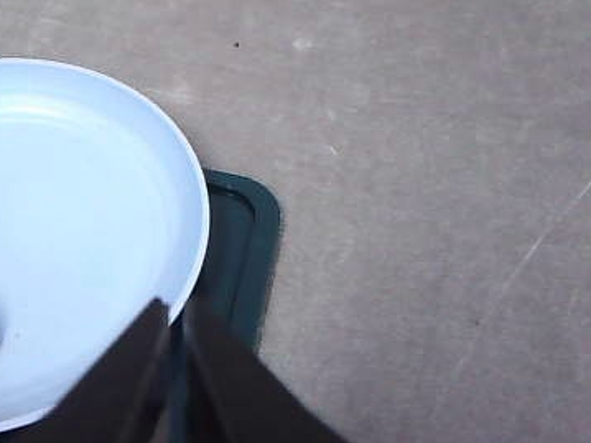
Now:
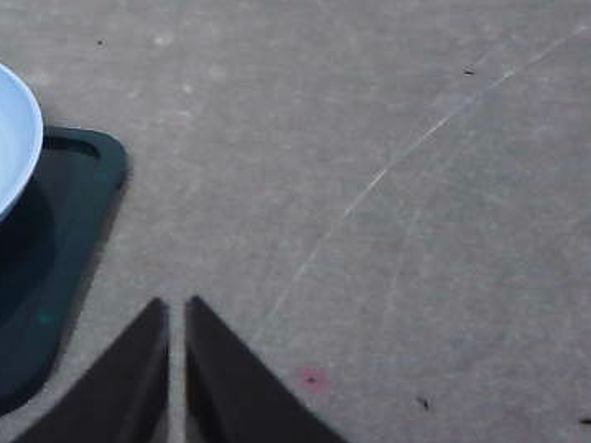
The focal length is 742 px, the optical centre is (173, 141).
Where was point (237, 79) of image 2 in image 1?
[383, 104]
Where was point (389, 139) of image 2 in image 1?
[543, 196]
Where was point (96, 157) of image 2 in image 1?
[251, 213]
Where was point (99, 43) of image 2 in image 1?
[237, 46]
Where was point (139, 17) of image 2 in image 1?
[275, 9]
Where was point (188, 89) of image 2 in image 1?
[332, 116]
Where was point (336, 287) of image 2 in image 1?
[494, 387]
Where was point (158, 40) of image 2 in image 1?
[298, 44]
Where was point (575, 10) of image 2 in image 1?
out of view
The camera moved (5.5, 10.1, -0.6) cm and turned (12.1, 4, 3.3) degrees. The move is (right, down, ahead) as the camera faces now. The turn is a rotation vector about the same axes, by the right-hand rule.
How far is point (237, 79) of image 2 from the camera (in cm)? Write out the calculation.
Same point in image 1: (383, 104)
Lens distortion: small
With the camera's turn undone = (383, 104) rotated by (-12.1, -4, -3.3) degrees = (332, 250)
Disparity in y = 250 - 79 = 171 px
Pixels from centre = 250 - 141 = 109 px
Depth = (focal length × move down - pixels from centre × move ahead) / disparity = (742 × 10.1 - 109 × (-0.6)) / 171 = (7494.2 - (-65.4)) / 171 = 7559.6 / 171 = 44.2 cm
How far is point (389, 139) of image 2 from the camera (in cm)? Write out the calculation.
Same point in image 1: (543, 196)
Lens distortion: small
With the camera's turn undone = (543, 196) rotated by (-12.1, -4, -3.3) degrees = (499, 334)
Disparity in y = 334 - 139 = 195 px
Pixels from centre = 334 - 141 = 193 px
Depth = (focal length × move down - pixels from centre × move ahead) / disparity = (742 × 10.1 - 193 × (-0.6)) / 195 = (7494.2 - (-115.8)) / 195 = 7610 / 195 = 39.0 cm
